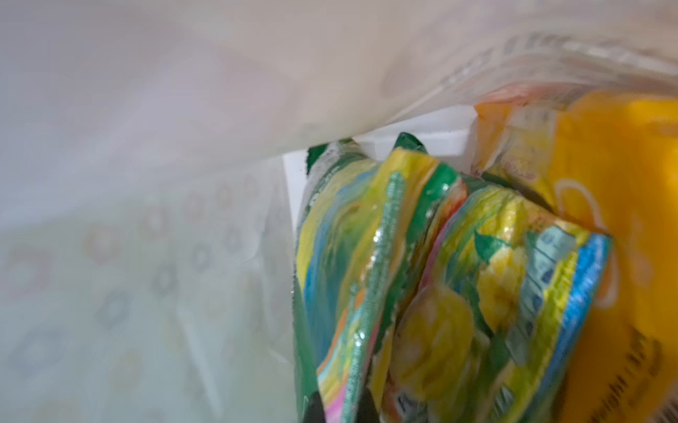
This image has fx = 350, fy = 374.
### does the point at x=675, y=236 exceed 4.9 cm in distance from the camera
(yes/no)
Yes.

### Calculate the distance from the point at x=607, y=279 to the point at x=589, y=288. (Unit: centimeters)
0.5

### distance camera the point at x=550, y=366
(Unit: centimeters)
10.2

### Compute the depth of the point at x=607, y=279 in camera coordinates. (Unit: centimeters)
9.6

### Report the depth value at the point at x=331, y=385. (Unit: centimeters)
8.1

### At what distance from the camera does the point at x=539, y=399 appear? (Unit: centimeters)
10.5

